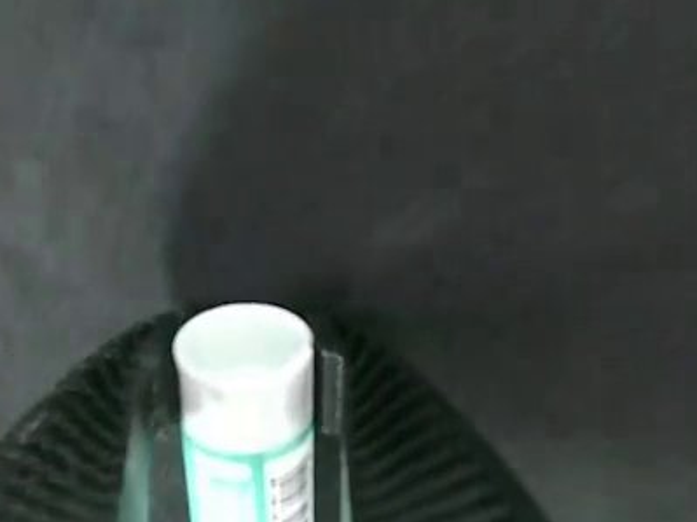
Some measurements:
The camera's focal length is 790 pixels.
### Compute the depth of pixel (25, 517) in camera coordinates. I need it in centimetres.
About 8.7 cm.

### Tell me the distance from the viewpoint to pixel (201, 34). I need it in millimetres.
About 89 mm.

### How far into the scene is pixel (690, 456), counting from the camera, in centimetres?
About 12.8 cm.

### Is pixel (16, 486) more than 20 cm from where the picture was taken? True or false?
False.

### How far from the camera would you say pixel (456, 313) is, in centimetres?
About 11.4 cm.

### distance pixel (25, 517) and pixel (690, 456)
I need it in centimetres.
About 9.8 cm.

